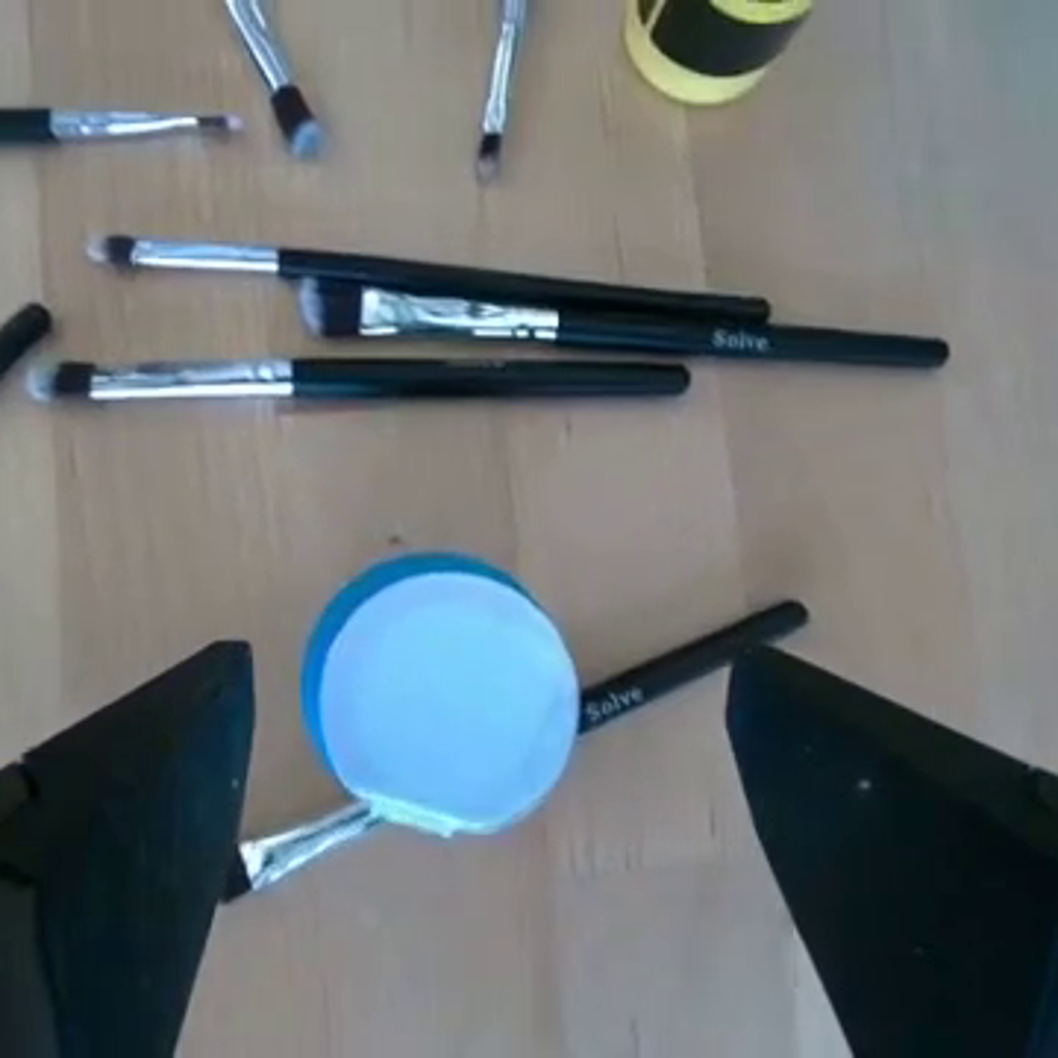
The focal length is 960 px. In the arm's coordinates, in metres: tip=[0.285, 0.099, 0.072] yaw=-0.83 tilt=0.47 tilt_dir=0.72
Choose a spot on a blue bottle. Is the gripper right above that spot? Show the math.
Blue bottle: at (439, 700)
Where the gripper would land: (506, 684)
Gap right in the image ≈ -0.008 m
Gap up in the image ≈ -0.001 m
Image right, in the arm's axes = (cos(yaw), sin(yaw)) = (cos(-0.83), sin(-0.83)) = (0.675, -0.738)
Image up, in the arm's axes = (-sin(yaw), cos(yaw)) = (0.738, 0.675)
Move = gap right * image right + gap up * image up = -0.008 * (0.675, -0.738) + (-0.001) * (0.738, 0.675) = (-0.006, 0.005) m
Target = tip + move = (0.285, 0.099) + (-0.006, 0.005) = (0.279, 0.104) m
Length of the move = sqrt((-0.006)^2 + 0.005^2) = 0.008 m
Lined up (within 0.02 m)? 0.008 < 0.02, so yes
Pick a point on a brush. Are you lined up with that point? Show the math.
Brush: at (656, 677)
Where the gripper would land: (506, 684)
Gap right in the image ≈ 0.038 m
Gap up in the image ≈ -0.004 m
Image right, in the arm's axes = (cos(yaw), sin(yaw)) = (cos(-0.83), sin(-0.83)) = (0.675, -0.738)
Image up, in the arm's axes = (-sin(yaw), cos(yaw)) = (0.738, 0.675)
Move = gap right * image right + gap up * image up = 0.038 * (0.675, -0.738) + (-0.004) * (0.738, 0.675) = (0.023, -0.031) m
Target = tip + move = (0.285, 0.099) + (0.023, -0.031) = (0.308, 0.068) m
Length of the move = sqrt(0.023^2 + (-0.031)^2) = 0.039 m
Lined up (within 0.02 m)? 0.039 >= 0.02, so no
